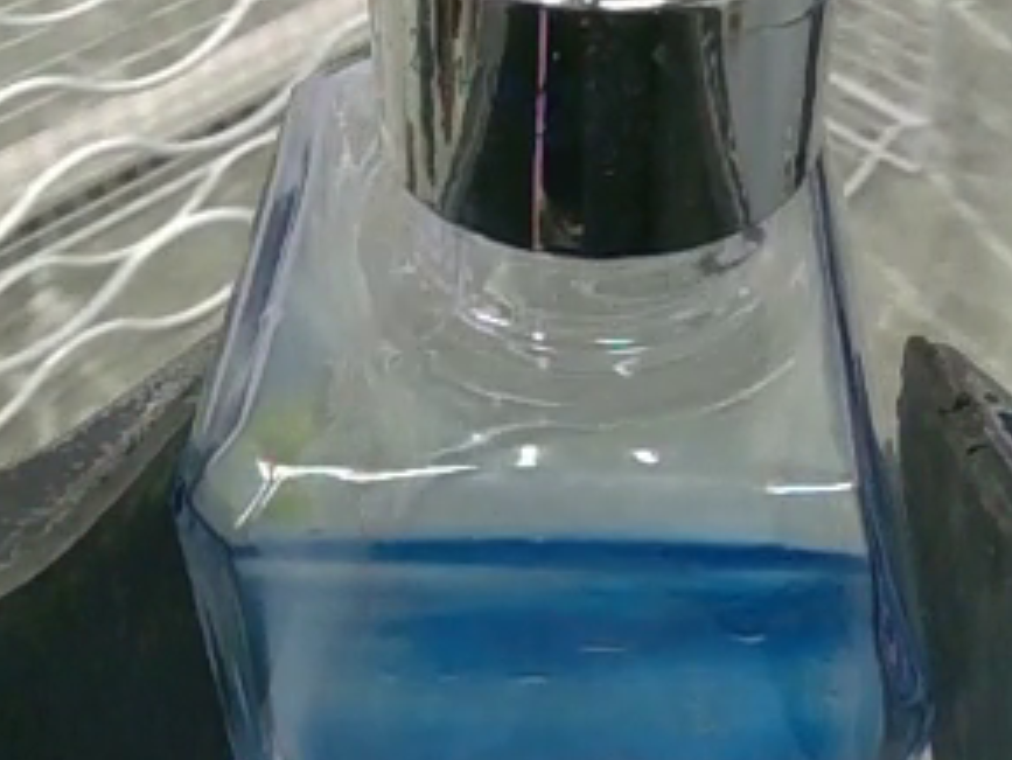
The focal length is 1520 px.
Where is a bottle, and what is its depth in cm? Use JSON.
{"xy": [541, 499], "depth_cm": 10.4}
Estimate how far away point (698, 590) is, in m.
0.104
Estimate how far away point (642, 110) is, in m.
0.097
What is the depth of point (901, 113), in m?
0.613
